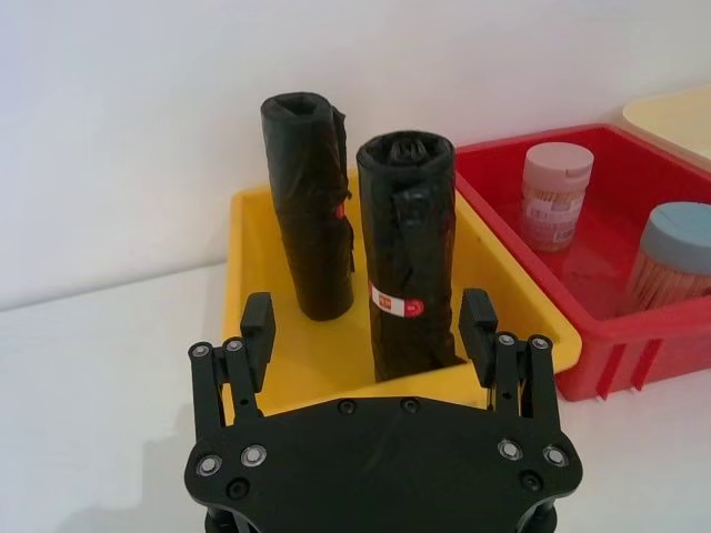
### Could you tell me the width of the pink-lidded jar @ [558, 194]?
4.7 centimetres or so.

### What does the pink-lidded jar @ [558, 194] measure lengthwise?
Estimated 8.9 centimetres.

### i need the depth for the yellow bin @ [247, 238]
Roughly 34.0 centimetres from the viewpoint.

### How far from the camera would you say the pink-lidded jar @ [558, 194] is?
Roughly 34.0 centimetres from the viewpoint.

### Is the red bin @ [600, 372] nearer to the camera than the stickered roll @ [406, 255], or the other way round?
Looks like the stickered roll.

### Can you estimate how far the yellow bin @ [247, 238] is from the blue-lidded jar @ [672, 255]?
It comes to 28.3 centimetres.

